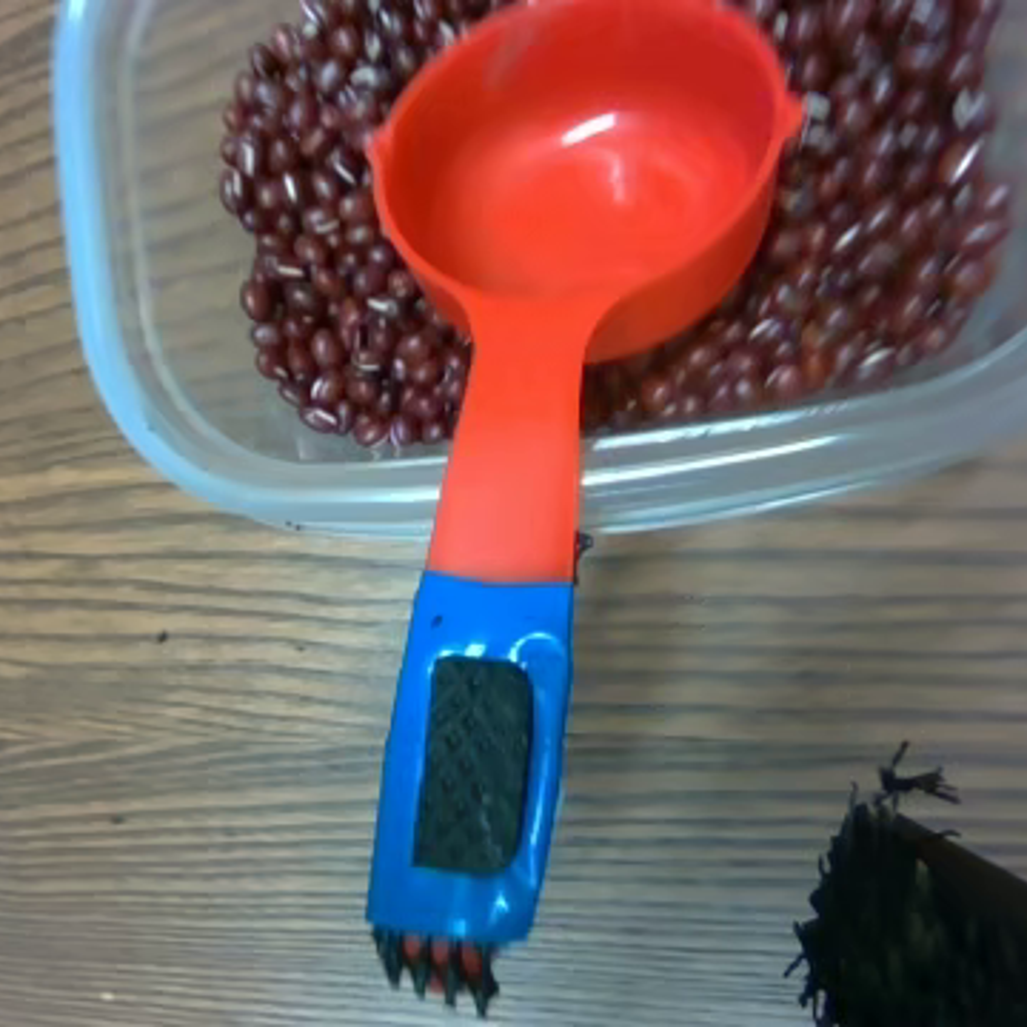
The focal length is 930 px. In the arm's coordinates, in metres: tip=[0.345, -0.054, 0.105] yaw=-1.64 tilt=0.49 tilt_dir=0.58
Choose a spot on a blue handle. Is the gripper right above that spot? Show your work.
Blue handle: at (483, 623)
Spot straight below the gripper: (437, 782)
Gap right in the image ≈ 0.005 m
Gap up in the image ≈ 0.018 m
Image right, in the arm's axes = (cos(yaw), sin(yaw)) = (cos(-1.64), sin(-1.64)) = (-0.069, -0.998)
Image up, in the arm's axes = (-sin(yaw), cos(yaw)) = (0.998, -0.069)
Move = gap right · image right + gap up · image up = 0.005 · (-0.069, -0.998) + 0.018 · (0.998, -0.069) = (0.018, -0.006) m
Target = tip + move = (0.345, -0.054) + (0.018, -0.006) = (0.363, -0.060) m
Length of the move = √(0.018² + (-0.006)²) = 0.019 m
Lined up (within 0.02 m)? 0.019 < 0.02, so yes
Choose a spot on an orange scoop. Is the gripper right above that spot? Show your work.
Orange scoop: at (583, 138)
Spot straight below the gripper: (437, 782)
Gap right in the image ≈ 0.010 m
Gap up in the image ≈ 0.100 m
Image right, in the arm's axes = (cos(yaw), sin(yaw)) = (cos(-1.64), sin(-1.64)) = (-0.069, -0.998)
Image up, in the arm's axes = (-sin(yaw), cos(yaw)) = (0.998, -0.069)
Move = gap right · image right + gap up · image up = 0.010 · (-0.069, -0.998) + 0.100 · (0.998, -0.069) = (0.099, -0.017) m
Target = tip + move = (0.345, -0.054) + (0.099, -0.017) = (0.444, -0.071) m
Length of the move = √(0.099² + (-0.017)²) = 0.100 m
Lined up (within 0.02 m)? 0.100 ≥ 0.02, so no
